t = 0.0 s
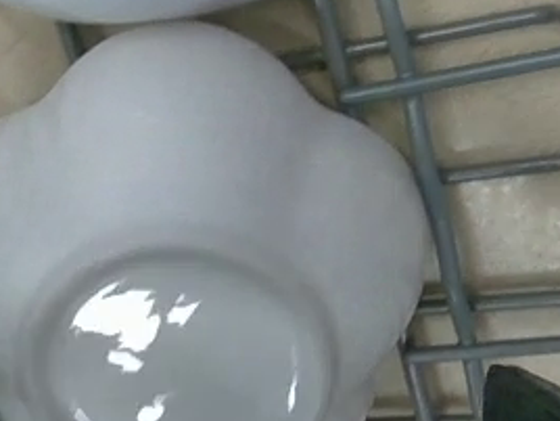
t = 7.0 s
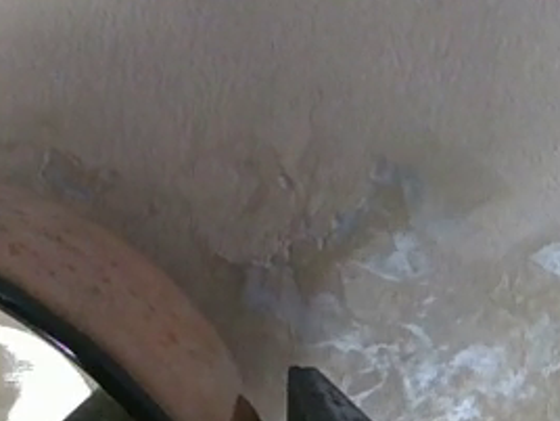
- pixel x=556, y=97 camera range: 6.0 inches
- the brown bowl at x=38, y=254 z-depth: 4.6 inches
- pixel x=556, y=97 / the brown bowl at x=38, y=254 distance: 3.5 inches
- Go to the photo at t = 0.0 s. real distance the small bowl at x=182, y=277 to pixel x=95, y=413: 1.1 inches
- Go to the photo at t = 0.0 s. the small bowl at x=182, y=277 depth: 6.0 inches
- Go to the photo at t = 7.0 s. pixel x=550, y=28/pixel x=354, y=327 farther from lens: pixel x=354, y=327
